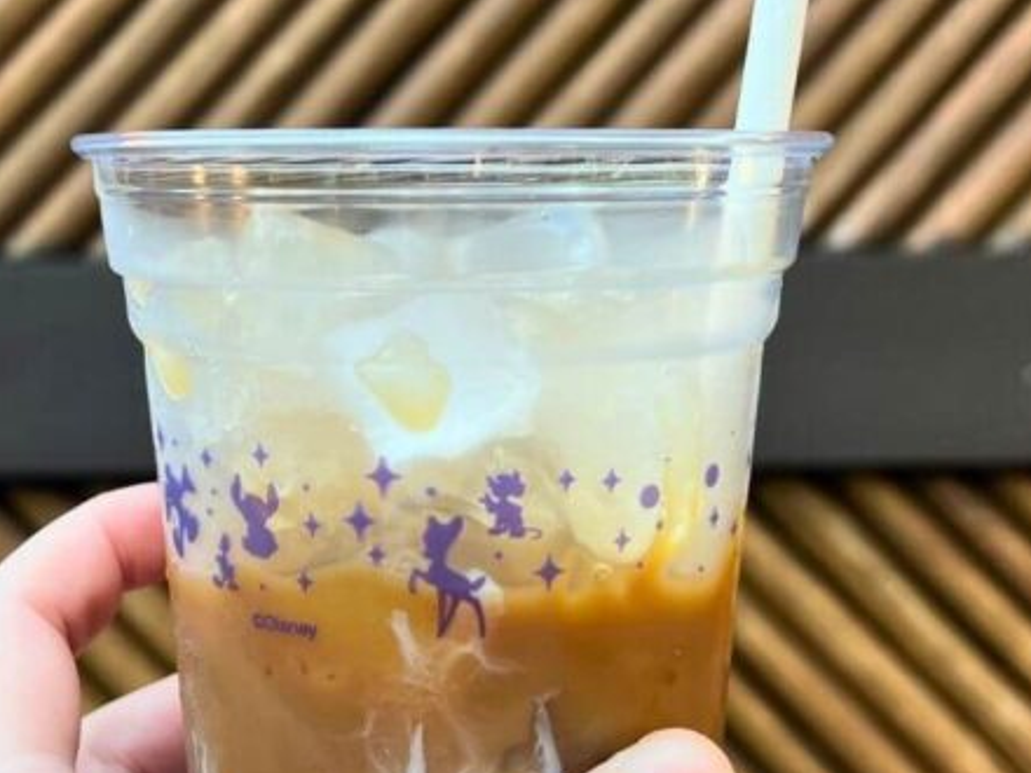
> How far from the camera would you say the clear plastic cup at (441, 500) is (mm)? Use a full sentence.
Relative to the camera, the clear plastic cup at (441, 500) sits at a depth of 288 mm.
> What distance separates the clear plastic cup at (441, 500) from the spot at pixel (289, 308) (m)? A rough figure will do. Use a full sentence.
The 3D distance between the clear plastic cup at (441, 500) and the spot at pixel (289, 308) comes to 0.03 m.
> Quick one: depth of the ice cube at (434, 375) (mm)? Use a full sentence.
The ice cube at (434, 375) appears at a camera distance of 288 mm.
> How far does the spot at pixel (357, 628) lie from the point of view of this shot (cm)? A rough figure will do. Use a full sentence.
The range from the camera to the spot at pixel (357, 628) is 29 cm.
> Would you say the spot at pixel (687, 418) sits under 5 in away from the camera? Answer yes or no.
no
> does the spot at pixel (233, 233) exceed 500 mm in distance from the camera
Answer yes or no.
no
